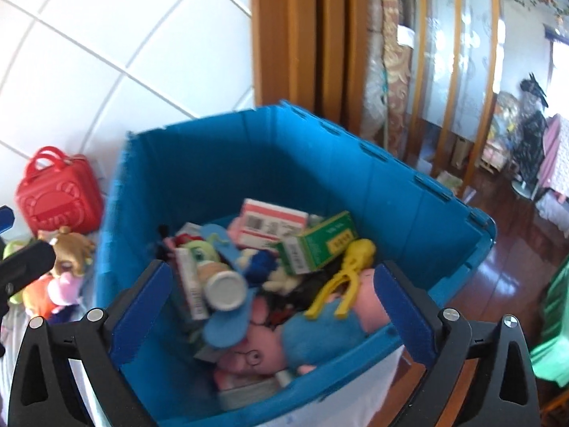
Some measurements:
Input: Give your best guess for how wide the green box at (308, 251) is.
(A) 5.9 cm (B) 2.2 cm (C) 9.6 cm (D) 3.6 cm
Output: A
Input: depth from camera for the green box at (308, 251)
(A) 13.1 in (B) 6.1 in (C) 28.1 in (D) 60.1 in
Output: A
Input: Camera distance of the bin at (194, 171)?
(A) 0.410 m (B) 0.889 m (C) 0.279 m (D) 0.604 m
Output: D
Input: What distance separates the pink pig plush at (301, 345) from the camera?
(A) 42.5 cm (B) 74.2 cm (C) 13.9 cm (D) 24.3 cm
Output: D
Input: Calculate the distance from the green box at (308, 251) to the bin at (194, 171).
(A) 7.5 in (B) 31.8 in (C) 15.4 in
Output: C
